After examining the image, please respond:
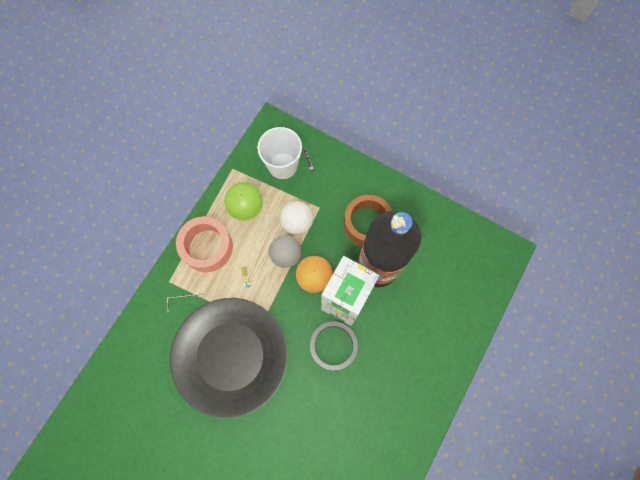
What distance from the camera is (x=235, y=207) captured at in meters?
1.003

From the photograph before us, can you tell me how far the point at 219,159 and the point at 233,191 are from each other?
80.1cm

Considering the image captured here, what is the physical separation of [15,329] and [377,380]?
1261 mm

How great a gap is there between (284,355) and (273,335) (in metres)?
0.045

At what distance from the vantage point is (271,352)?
983mm

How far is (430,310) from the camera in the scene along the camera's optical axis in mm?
1017

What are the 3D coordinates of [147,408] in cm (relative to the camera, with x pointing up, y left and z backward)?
(-32.6, 33.4, -96.5)

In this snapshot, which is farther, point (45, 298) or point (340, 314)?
point (45, 298)

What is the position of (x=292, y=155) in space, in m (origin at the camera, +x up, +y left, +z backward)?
(0.186, 0.060, -1.095)

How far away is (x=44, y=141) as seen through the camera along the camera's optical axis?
178.3 cm

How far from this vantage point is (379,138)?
1.789m

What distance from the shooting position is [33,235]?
1690 millimetres

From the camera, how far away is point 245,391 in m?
0.966

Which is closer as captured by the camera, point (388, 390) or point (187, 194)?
point (388, 390)

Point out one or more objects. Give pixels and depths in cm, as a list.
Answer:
- cup [280, 151]: 109.6 cm

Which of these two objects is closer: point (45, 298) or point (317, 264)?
point (317, 264)

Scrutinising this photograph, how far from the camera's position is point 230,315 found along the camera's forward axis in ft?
3.291

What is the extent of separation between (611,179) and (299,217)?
1313 millimetres
